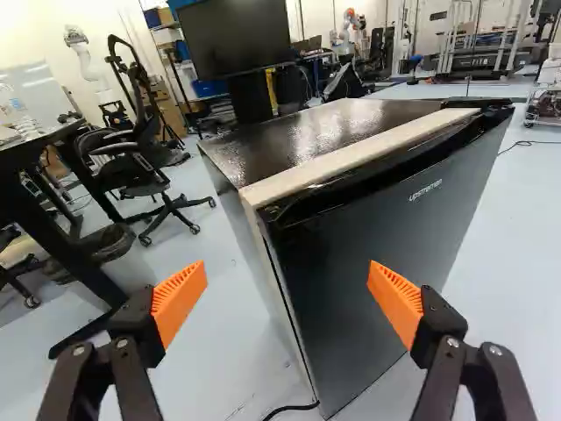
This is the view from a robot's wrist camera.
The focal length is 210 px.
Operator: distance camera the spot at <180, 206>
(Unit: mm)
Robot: 1781
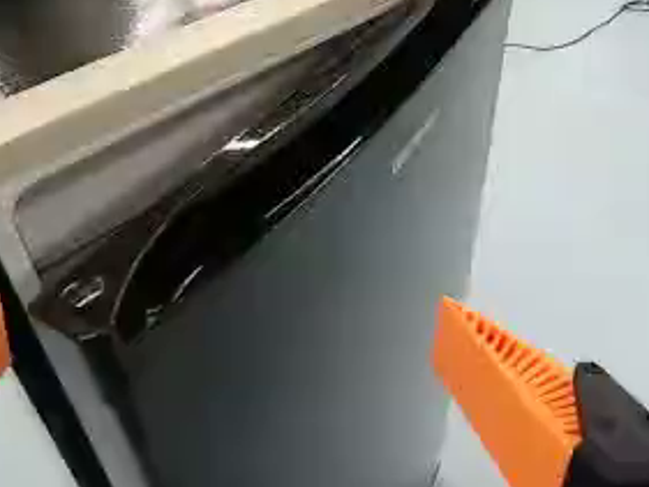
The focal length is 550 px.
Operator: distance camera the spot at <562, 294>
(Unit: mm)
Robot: 1266
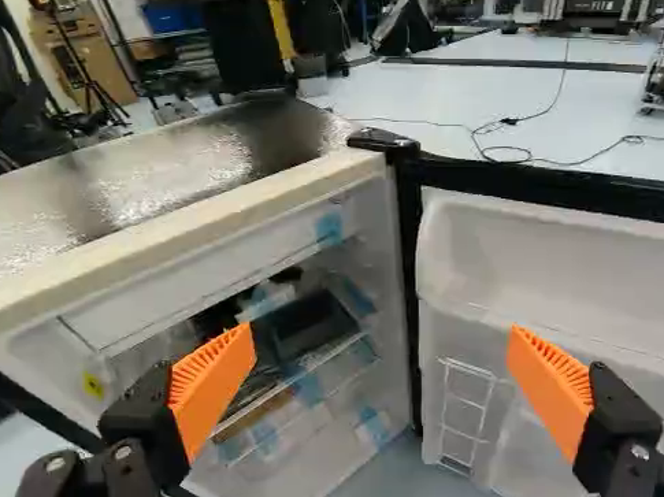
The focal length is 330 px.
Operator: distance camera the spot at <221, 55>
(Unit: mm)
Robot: 3589
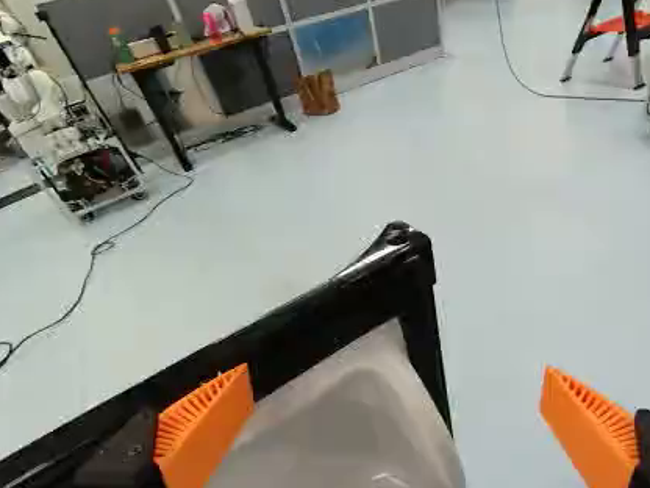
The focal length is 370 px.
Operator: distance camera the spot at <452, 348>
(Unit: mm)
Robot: 1118
